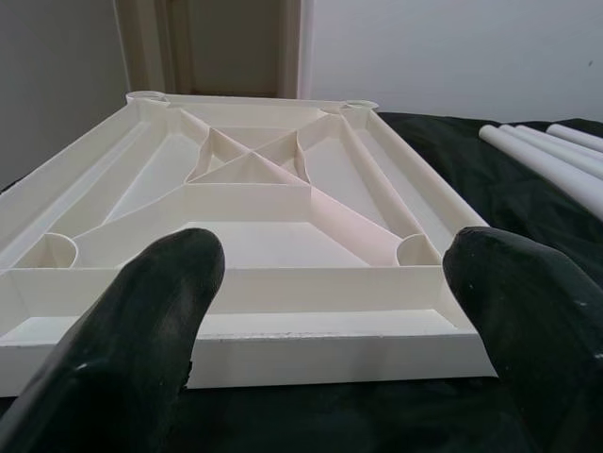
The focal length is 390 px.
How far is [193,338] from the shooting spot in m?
0.08

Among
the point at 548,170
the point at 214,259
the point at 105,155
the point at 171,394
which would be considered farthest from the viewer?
the point at 548,170

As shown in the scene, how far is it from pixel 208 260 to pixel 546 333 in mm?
71

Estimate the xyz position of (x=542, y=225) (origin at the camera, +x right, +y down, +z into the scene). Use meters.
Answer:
(0.225, -0.002, 0.359)

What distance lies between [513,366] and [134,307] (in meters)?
0.07

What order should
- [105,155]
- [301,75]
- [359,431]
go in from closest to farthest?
[359,431]
[105,155]
[301,75]

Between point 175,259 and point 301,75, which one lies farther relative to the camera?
point 301,75

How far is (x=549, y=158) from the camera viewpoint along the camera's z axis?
0.43m

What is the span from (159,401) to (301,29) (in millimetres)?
646

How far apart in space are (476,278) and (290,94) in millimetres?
663

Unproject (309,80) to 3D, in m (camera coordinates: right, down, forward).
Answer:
(0.007, -0.246, 0.639)

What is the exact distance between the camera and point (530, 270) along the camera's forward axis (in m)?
0.07

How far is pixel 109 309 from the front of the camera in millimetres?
61

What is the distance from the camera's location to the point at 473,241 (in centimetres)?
8.9

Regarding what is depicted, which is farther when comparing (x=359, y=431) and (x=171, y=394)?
(x=359, y=431)

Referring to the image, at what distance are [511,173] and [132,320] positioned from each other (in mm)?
510

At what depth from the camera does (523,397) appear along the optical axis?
0.07 meters

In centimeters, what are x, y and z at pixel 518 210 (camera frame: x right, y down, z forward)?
(21.8, -1.6, 38.6)

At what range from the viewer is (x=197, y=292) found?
8.4 cm

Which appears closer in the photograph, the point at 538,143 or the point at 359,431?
the point at 359,431

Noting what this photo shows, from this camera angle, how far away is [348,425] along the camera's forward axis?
15.2 centimetres

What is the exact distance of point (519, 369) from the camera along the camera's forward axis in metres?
0.07

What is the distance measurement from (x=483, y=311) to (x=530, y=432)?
0.94 inches
